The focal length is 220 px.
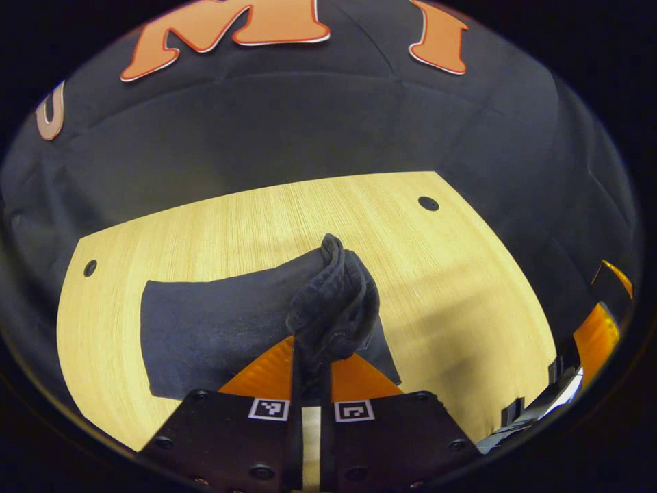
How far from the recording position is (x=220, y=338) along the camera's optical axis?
210 millimetres

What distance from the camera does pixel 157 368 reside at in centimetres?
16.6

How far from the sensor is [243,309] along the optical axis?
0.787ft

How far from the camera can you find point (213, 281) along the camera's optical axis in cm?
26.7

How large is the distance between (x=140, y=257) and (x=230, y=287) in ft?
0.765

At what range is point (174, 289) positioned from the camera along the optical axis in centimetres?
25.0

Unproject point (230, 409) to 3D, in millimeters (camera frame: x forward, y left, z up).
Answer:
(54, 35, -70)

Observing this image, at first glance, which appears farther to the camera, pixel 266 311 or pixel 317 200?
pixel 317 200

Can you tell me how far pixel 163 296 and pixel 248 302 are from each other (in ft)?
0.443

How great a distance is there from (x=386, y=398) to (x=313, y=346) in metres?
0.078

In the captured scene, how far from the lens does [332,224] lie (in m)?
0.359

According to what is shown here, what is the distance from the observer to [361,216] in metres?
0.377

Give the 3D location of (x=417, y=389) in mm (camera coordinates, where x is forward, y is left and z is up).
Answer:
(194, -112, -192)

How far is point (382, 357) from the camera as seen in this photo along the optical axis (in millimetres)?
214

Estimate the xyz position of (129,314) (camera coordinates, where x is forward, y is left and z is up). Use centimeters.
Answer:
(22.4, 31.5, -12.3)

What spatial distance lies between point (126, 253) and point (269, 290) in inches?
13.78

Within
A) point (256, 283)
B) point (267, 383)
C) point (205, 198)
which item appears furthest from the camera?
point (205, 198)

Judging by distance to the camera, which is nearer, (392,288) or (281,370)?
(281,370)

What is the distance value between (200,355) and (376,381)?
0.209 m

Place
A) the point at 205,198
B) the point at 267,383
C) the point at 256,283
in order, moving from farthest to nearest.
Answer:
1. the point at 205,198
2. the point at 256,283
3. the point at 267,383

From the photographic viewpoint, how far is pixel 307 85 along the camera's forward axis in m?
0.263

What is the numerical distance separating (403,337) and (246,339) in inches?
7.38

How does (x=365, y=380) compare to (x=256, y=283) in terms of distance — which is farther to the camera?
(x=256, y=283)
